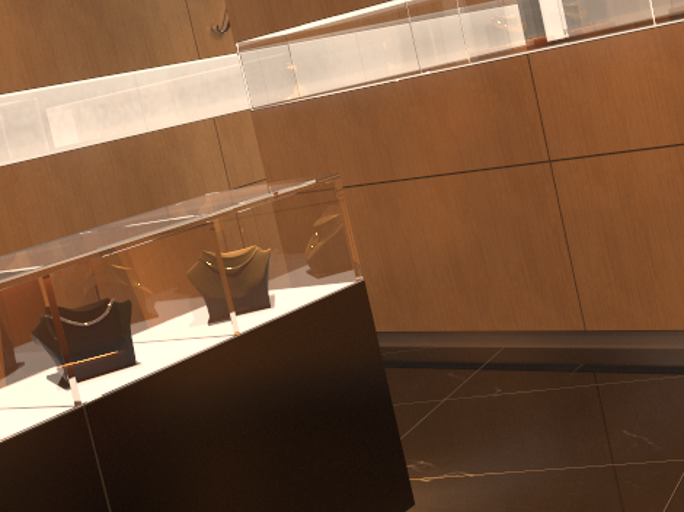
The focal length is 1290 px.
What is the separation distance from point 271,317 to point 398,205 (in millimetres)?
2946

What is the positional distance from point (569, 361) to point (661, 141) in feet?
3.81

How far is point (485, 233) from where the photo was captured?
643 centimetres

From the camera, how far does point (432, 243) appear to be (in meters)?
6.72

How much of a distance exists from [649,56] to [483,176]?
3.87ft

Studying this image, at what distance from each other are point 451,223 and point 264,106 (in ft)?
4.94

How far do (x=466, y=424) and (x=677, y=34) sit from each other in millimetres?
1866

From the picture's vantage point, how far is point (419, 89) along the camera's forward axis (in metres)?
6.50

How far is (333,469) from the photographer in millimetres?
4134

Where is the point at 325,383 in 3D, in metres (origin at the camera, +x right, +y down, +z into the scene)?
(-0.05, 0.40, 4.14)

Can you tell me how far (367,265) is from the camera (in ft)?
23.4

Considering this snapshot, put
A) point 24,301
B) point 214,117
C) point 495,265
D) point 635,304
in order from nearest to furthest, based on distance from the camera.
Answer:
point 24,301 → point 635,304 → point 495,265 → point 214,117

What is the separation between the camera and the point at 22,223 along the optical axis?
759cm

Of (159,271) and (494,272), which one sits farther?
(494,272)

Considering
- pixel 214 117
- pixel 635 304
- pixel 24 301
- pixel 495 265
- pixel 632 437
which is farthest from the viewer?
pixel 214 117

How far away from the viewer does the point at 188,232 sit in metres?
3.74

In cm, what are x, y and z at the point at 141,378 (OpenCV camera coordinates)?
(-54, 33, 355)

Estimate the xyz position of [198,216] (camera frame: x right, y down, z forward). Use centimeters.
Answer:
(-42, -12, 379)

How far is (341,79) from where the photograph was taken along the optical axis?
6.92m

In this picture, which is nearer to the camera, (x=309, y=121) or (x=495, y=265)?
(x=495, y=265)

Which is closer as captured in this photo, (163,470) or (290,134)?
(163,470)

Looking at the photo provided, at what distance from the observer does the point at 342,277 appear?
4.27 metres

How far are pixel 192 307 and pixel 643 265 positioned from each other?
271 cm
